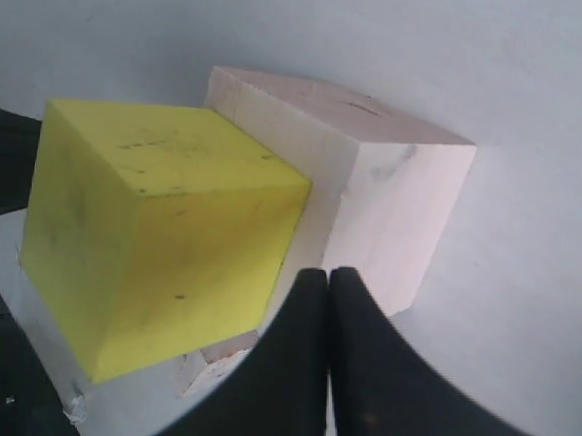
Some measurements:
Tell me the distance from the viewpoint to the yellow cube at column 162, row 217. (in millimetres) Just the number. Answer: 128
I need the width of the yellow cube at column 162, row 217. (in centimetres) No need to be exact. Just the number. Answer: 8
